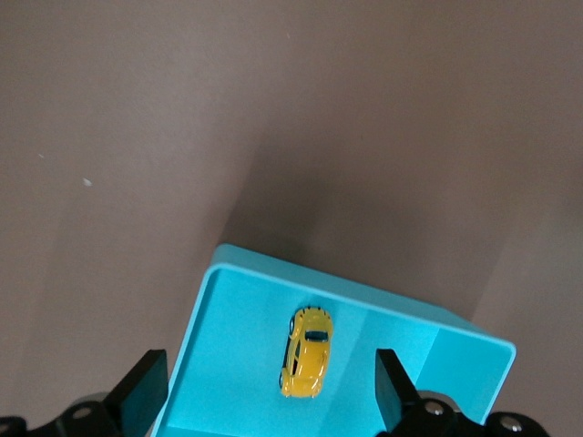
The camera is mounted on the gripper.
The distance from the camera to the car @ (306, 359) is 37.0 centimeters.
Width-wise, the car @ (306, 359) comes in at 4.7 centimeters.
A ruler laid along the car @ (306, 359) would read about 9.8 centimeters.
